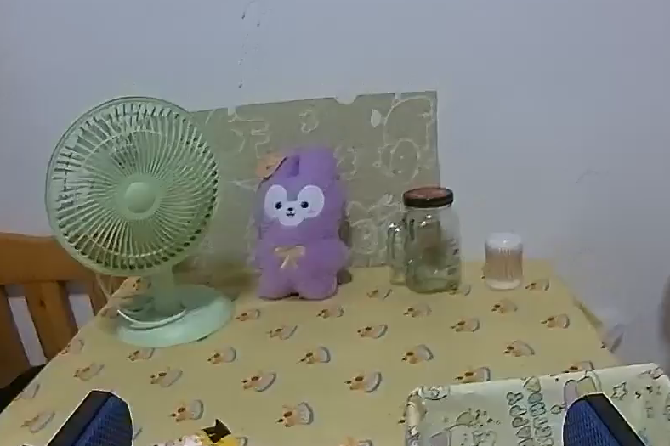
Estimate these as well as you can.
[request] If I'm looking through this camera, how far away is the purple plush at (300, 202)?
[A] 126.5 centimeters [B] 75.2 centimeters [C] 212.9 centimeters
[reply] [B]
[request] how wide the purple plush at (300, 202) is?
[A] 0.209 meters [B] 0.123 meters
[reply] [B]
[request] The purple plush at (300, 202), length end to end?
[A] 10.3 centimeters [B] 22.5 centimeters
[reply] [B]
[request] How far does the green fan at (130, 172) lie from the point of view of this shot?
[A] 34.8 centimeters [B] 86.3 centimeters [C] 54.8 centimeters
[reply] [C]
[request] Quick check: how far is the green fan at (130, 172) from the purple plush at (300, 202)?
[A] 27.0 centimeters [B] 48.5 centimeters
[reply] [A]
